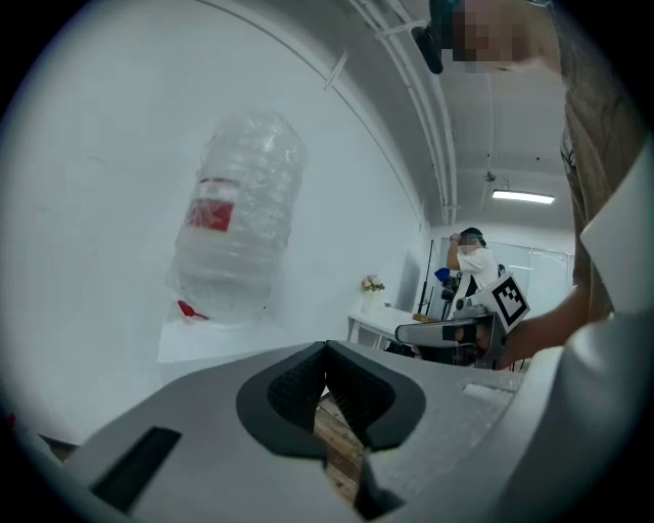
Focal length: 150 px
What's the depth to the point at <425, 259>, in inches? approx. 128 inches
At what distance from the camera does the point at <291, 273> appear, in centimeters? approx. 69 centimeters
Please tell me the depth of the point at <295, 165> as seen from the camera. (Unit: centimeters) approx. 34 centimeters
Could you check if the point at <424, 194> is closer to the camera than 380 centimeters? yes
